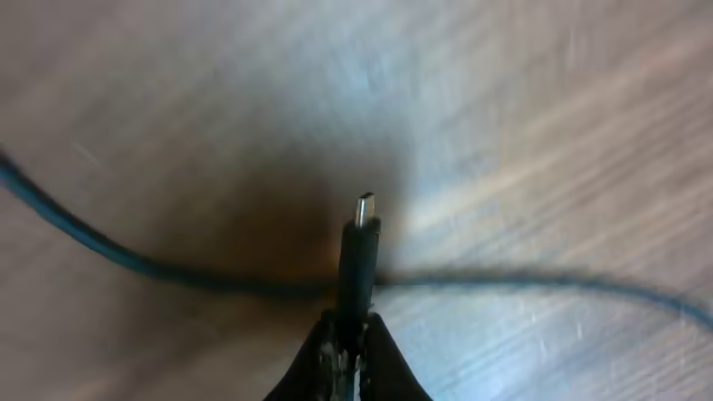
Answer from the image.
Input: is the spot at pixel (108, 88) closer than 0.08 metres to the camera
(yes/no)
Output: no
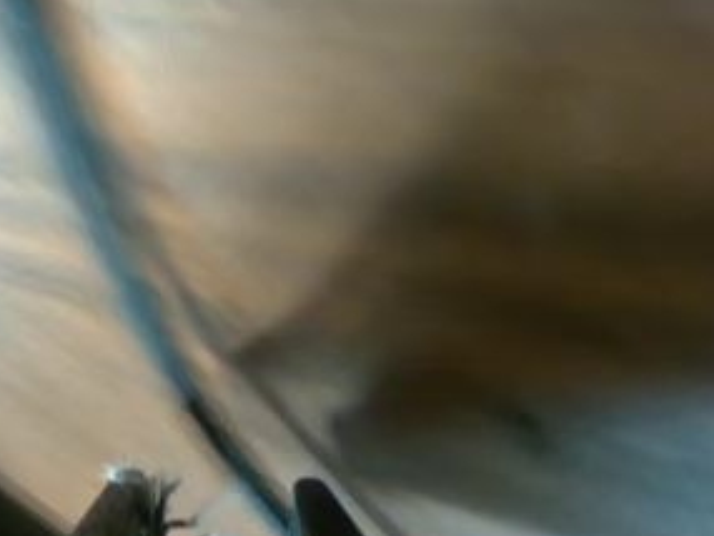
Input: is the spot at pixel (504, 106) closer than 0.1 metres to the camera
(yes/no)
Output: yes
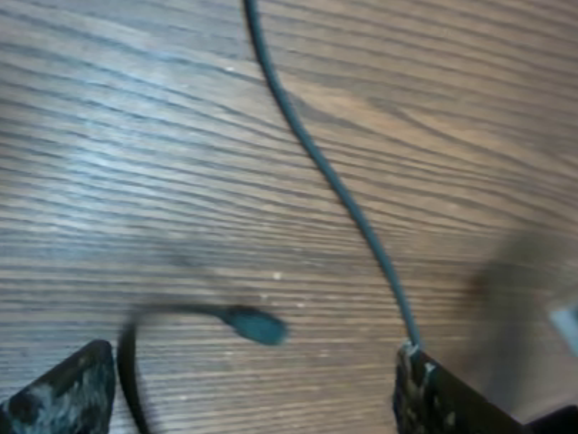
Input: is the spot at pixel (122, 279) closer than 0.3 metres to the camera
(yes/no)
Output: yes
